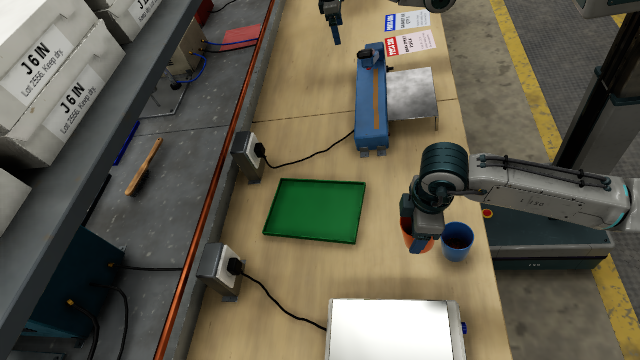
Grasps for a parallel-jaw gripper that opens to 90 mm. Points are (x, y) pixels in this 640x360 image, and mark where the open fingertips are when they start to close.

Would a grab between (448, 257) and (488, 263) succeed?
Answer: No

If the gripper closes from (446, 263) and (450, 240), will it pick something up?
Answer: Yes

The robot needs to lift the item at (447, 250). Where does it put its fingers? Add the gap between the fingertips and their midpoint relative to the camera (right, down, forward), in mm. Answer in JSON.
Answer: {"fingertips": [[436, 250], [474, 255]], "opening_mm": 85, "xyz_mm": [320, 172, 822]}

